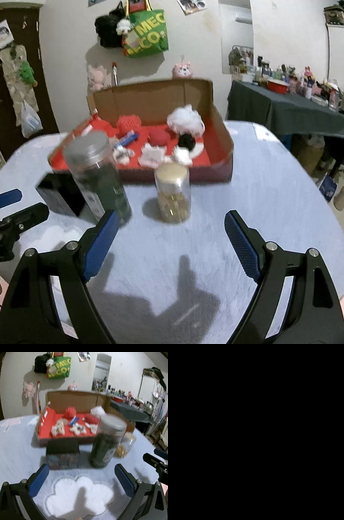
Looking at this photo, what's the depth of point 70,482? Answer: 14 centimetres.
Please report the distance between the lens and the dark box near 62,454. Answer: 13 centimetres.
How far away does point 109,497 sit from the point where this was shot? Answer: 12 centimetres.
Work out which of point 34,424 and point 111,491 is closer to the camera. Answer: Point 111,491.
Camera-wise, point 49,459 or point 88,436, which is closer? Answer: Point 49,459.
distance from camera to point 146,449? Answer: 28 centimetres.
